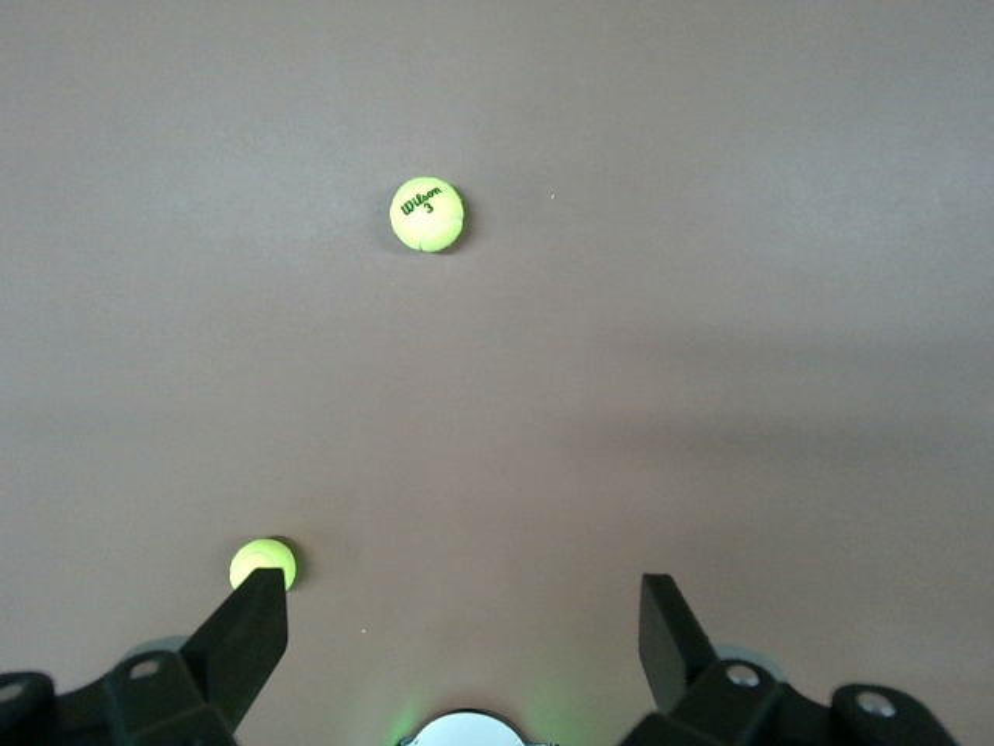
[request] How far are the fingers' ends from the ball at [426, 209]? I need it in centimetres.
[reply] 44.5
